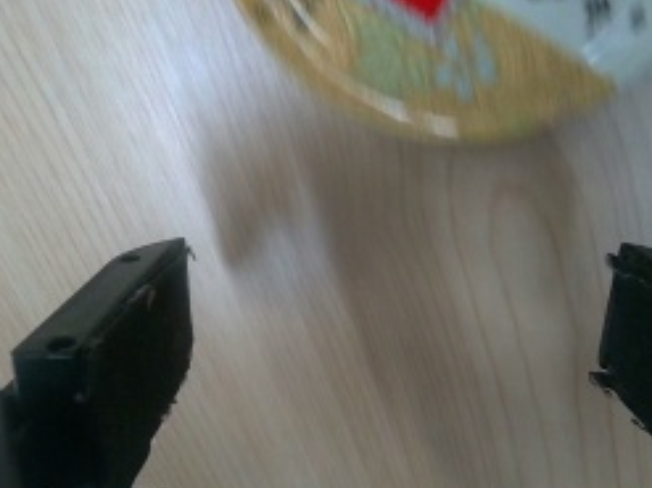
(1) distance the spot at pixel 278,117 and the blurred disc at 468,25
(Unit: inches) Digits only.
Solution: 1.6
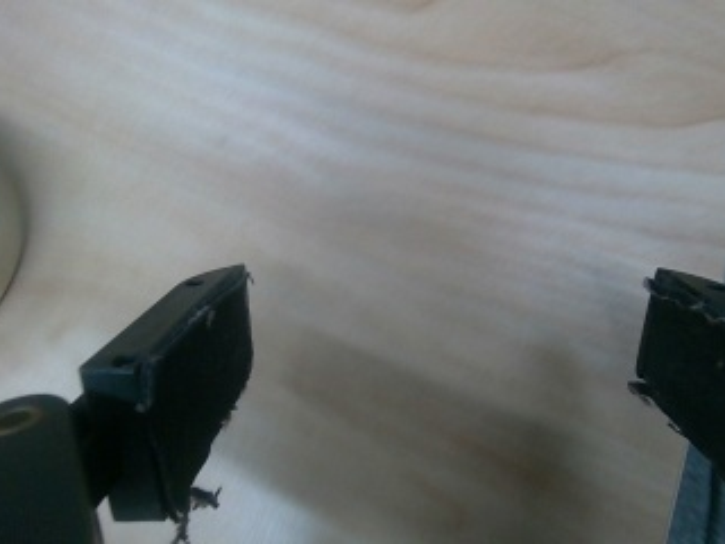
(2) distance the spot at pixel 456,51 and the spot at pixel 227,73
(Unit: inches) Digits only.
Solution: 2.6
